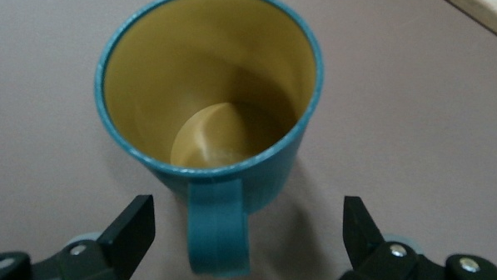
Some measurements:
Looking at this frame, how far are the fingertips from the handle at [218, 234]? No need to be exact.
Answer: 6 cm
